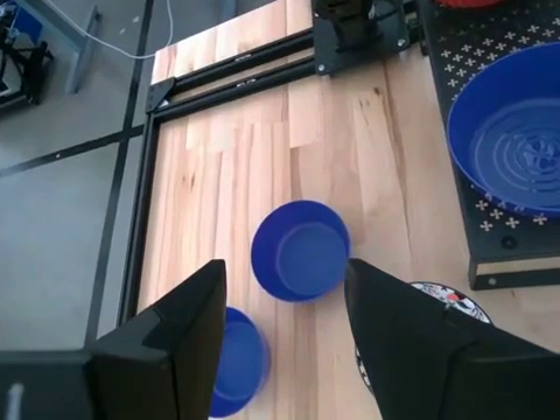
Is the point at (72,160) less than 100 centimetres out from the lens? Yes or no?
no
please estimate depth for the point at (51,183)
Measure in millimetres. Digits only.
2196
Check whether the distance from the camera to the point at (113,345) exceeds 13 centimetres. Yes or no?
no
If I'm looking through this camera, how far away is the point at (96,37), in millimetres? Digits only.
2555
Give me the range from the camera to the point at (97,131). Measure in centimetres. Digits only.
220.2
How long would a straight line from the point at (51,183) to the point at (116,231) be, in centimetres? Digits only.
72.2
